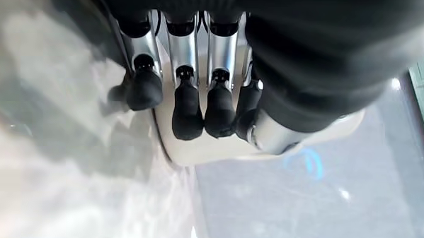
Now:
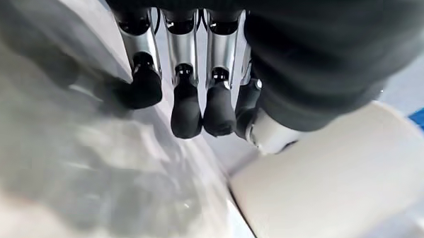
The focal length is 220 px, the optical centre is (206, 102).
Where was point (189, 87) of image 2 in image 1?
on the gripper
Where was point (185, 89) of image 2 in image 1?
on the gripper
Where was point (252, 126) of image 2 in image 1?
on the gripper
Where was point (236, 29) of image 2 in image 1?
on the gripper
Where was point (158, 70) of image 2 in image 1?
on the gripper
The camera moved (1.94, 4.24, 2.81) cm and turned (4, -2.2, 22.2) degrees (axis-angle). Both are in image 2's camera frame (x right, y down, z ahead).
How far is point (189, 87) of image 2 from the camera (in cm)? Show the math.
Same point in image 1: it moves with the camera, so can't triangulate
Depth ≈ 13.8 cm
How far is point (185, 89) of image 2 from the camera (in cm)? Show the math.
Same point in image 1: it moves with the camera, so can't triangulate
Depth ≈ 13.6 cm
